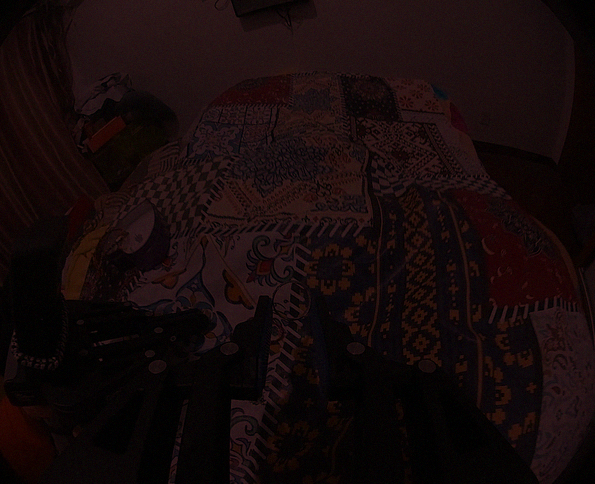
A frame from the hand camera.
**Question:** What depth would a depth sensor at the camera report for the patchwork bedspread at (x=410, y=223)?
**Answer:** About 18.0 centimeters from the camera.

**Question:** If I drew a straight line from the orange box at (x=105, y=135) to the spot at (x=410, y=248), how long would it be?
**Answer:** The distance is about 163.8 centimeters.

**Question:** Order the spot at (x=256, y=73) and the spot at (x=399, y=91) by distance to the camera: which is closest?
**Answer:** The spot at (x=399, y=91) is closest.

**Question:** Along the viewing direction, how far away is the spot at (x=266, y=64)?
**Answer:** 106.4 centimeters or so.

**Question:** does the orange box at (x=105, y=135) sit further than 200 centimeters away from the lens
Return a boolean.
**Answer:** False

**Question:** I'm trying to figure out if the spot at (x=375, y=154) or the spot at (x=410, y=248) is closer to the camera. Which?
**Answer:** The spot at (x=410, y=248) is the nearer one.

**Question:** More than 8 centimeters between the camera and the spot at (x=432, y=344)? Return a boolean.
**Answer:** True

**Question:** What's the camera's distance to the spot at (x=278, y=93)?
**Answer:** Roughly 56.0 centimeters from the viewpoint.

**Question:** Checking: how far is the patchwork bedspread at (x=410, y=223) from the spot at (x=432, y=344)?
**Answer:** Close to 10.3 centimeters.

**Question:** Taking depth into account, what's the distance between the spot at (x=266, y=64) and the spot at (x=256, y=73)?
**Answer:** It comes to 8.4 centimeters.

